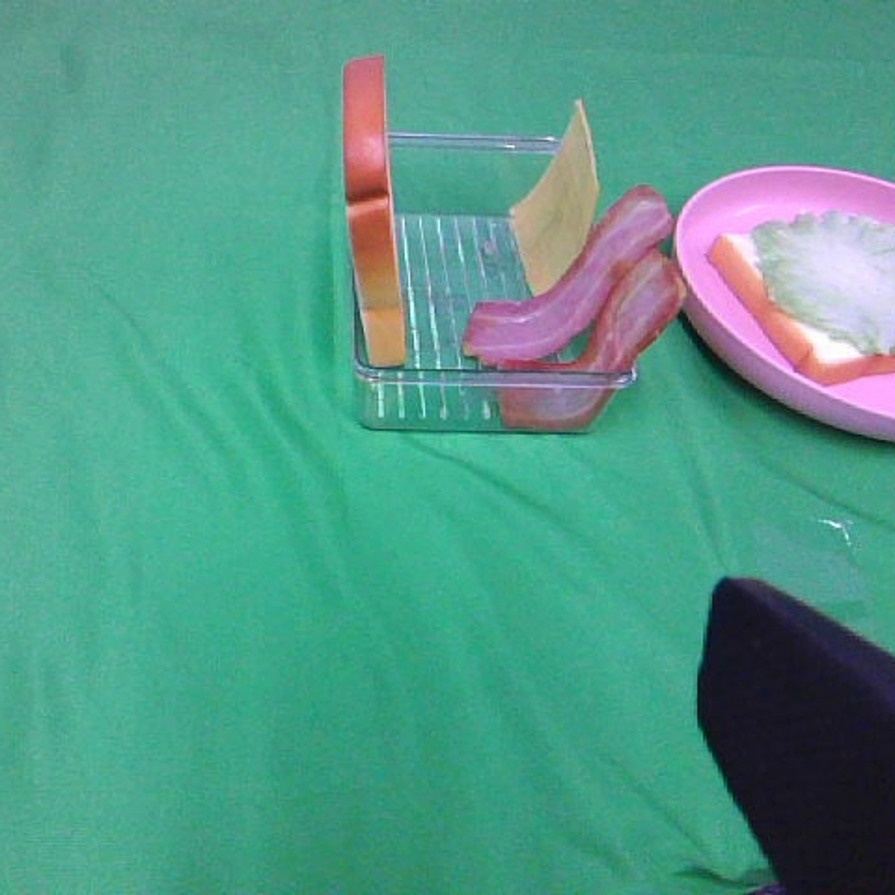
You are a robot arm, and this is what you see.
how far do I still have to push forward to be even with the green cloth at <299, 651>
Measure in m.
0.221 m
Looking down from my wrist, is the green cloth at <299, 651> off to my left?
yes
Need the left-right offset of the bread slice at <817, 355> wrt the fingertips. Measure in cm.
right 25.6 cm
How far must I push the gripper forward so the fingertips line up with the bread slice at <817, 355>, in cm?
35.5 cm
